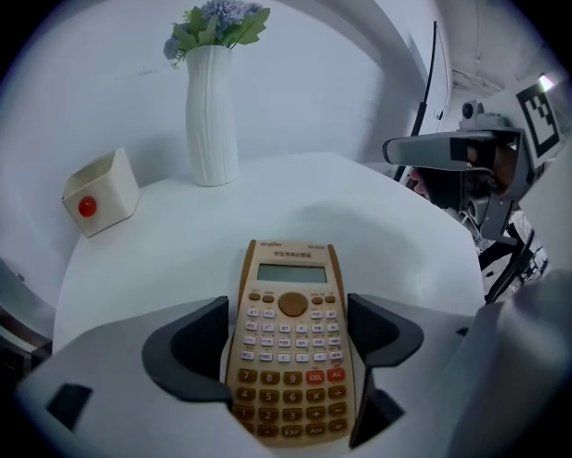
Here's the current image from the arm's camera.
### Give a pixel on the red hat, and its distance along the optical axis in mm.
can't see any red hat

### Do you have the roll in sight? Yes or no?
no

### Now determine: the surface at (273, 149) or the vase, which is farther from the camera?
surface at (273, 149)

